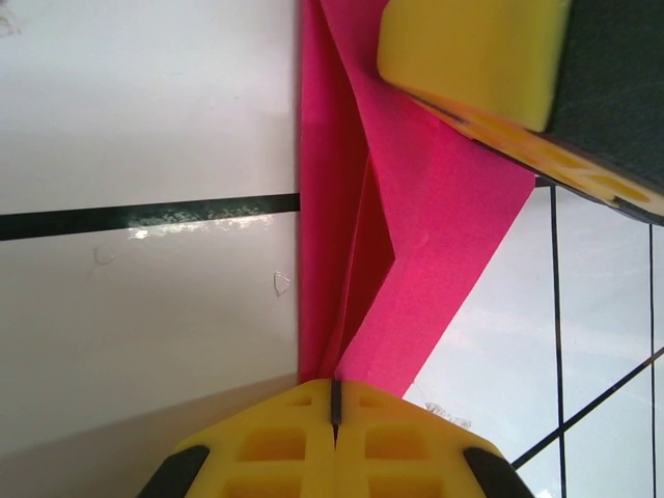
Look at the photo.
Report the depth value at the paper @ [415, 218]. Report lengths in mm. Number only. 107
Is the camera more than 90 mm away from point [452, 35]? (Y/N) N
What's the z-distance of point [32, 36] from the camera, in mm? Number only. 63
